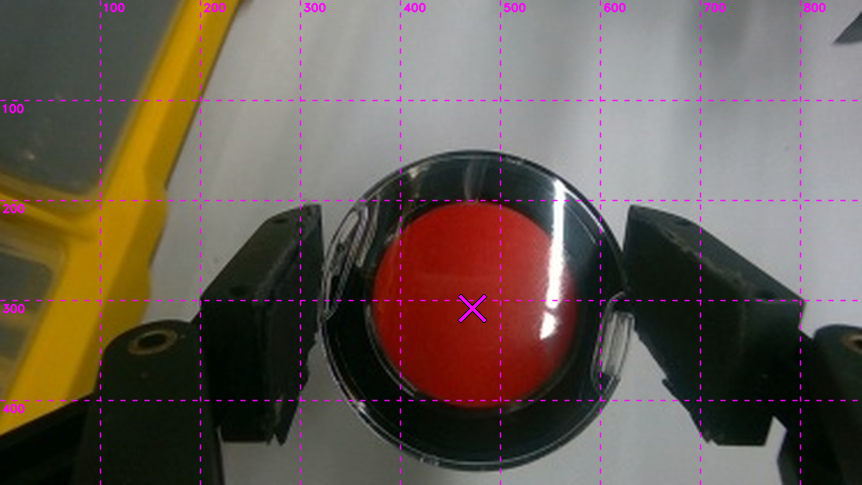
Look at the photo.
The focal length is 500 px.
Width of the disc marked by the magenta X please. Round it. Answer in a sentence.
The span of the disc marked by the magenta X from edge to edge is 3 cm.

